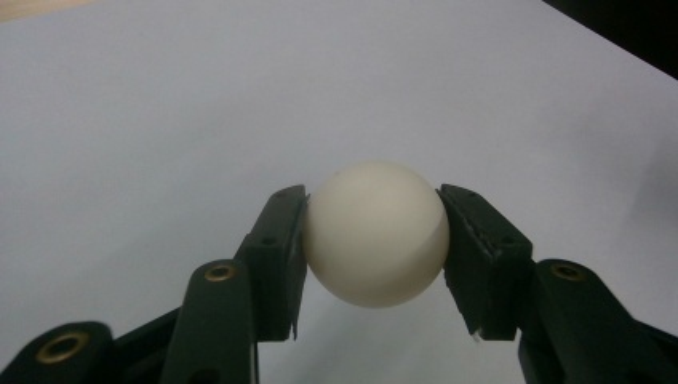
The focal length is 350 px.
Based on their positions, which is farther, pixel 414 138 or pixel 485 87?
pixel 485 87

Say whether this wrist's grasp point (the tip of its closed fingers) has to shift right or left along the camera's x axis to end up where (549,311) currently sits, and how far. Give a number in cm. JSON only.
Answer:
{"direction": "right", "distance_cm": 2.8}

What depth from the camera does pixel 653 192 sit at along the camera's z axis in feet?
0.886

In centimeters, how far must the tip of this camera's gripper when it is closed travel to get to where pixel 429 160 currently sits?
14.2

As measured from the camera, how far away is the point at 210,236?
184 millimetres

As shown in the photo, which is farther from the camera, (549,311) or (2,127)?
(2,127)

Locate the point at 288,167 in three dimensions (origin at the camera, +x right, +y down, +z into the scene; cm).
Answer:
(-3.1, -1.6, 21.6)

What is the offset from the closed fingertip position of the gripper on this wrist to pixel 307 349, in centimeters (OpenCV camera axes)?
(-2.5, 6.7, 5.1)

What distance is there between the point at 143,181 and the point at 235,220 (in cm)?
5.6

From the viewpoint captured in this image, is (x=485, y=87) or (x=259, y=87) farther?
(x=485, y=87)

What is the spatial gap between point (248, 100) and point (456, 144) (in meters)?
0.152

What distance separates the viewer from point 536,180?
0.252m

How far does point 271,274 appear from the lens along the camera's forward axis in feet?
0.237

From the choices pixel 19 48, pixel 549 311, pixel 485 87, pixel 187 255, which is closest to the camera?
pixel 549 311

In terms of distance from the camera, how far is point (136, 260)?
170 millimetres

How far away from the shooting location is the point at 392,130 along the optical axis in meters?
0.250

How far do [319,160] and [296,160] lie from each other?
1.4 centimetres

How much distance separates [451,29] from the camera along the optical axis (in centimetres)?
33.5

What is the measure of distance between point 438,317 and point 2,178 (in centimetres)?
23.9

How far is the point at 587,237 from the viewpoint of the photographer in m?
0.233

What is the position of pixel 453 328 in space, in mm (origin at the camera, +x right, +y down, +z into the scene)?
(60, 72, 183)

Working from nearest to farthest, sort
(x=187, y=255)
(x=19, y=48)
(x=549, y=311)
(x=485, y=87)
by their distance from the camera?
1. (x=549, y=311)
2. (x=187, y=255)
3. (x=19, y=48)
4. (x=485, y=87)

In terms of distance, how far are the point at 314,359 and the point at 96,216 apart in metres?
0.132

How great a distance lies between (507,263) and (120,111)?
0.232m

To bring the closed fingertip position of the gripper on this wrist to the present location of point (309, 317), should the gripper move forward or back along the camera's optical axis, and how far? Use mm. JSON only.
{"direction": "forward", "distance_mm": 59}

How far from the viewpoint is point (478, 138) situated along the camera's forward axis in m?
0.263

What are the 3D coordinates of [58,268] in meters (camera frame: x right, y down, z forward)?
(-0.132, 0.035, 0.162)
